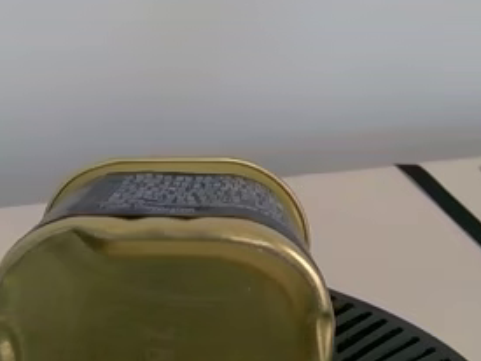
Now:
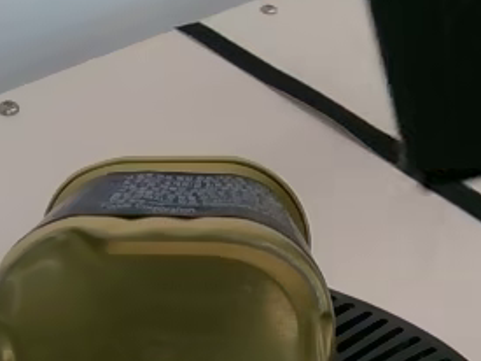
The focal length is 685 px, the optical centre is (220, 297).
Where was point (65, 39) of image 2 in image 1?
[286, 147]
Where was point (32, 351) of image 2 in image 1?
moved
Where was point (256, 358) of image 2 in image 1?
moved
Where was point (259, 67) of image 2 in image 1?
[476, 227]
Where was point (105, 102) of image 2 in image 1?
[321, 222]
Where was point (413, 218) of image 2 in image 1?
out of view
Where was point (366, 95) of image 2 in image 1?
out of view
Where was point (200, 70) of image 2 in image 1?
[417, 215]
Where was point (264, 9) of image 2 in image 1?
out of view
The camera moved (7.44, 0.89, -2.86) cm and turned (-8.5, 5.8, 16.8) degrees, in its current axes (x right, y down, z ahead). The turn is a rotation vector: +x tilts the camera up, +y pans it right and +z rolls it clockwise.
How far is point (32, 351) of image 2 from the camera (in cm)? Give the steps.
Same point in image 1: it moved, so can't triangulate
Depth ≈ 9.9 cm
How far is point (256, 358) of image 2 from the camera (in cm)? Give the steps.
Same point in image 1: it moved, so can't triangulate
Depth ≈ 10.0 cm
